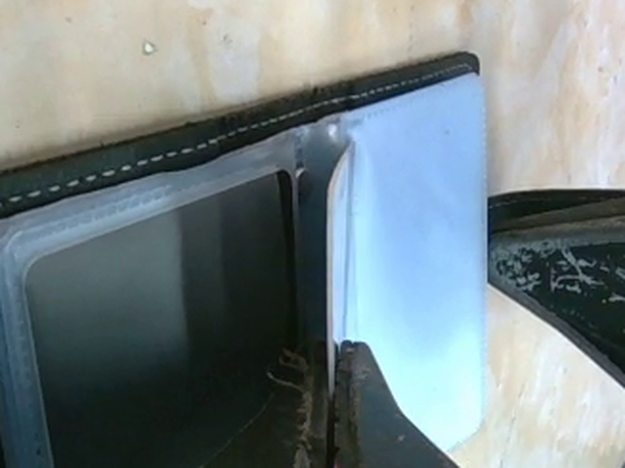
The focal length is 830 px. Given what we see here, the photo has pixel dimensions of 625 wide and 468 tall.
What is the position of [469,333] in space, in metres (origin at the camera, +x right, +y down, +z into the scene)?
(0.041, 0.026, 0.213)

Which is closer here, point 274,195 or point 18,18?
point 18,18

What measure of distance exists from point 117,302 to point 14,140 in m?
0.025

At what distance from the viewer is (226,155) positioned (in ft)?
0.430

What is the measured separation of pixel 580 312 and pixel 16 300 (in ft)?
0.486

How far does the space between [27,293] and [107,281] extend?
1.4 cm

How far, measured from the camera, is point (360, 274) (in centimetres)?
17.0

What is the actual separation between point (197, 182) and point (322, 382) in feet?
0.116

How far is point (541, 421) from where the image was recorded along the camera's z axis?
1.012 ft

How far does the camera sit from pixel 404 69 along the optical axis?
0.180m

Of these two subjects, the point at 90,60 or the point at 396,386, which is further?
the point at 396,386

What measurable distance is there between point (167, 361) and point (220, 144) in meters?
0.035

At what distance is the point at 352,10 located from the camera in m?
0.164

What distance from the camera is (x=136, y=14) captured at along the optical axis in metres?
0.120

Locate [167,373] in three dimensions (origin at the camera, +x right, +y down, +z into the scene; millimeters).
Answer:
(-22, 21, 125)

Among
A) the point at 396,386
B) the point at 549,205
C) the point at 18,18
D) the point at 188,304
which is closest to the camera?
the point at 18,18

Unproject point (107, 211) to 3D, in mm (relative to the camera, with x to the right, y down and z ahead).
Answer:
(-27, -3, 111)

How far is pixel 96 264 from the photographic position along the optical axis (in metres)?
0.111

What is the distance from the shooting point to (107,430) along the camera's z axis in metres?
0.115

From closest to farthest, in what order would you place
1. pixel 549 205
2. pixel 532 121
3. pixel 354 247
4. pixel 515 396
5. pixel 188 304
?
pixel 188 304 → pixel 354 247 → pixel 549 205 → pixel 532 121 → pixel 515 396

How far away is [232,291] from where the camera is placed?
0.137 m

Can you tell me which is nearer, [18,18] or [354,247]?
[18,18]

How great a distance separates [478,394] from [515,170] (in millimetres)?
69
